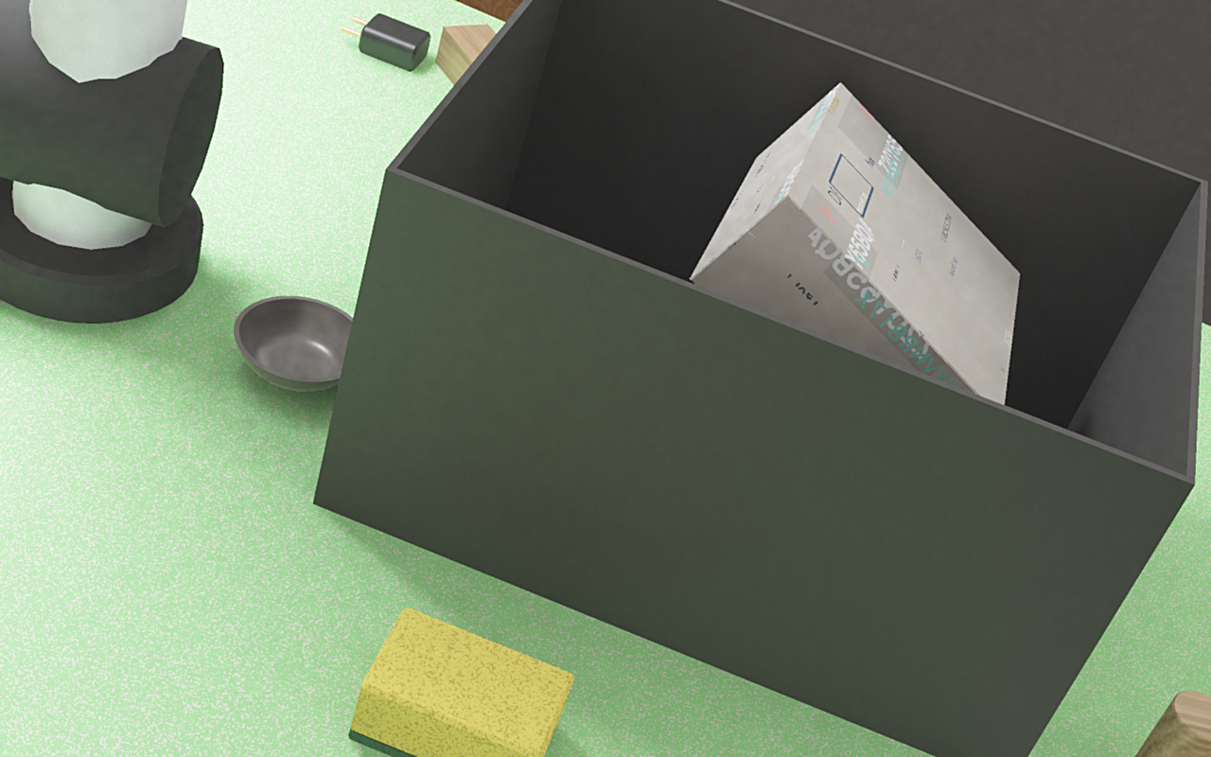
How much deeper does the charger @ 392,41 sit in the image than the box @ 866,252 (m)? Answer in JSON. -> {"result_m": 0.424}
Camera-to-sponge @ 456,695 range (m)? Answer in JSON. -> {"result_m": 0.872}
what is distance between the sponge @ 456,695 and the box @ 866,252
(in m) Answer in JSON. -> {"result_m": 0.302}
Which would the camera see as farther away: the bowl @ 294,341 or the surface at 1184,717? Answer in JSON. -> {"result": "bowl @ 294,341"}
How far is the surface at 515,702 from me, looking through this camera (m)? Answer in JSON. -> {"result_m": 0.878}
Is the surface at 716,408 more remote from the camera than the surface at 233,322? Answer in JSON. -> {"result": false}
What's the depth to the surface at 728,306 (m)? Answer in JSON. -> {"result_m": 0.858}
